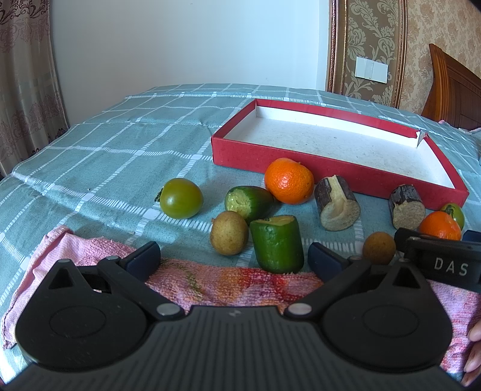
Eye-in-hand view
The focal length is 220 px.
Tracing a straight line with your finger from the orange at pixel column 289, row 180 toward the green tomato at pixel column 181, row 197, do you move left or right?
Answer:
left
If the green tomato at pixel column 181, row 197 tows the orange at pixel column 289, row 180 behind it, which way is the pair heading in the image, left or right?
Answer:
left
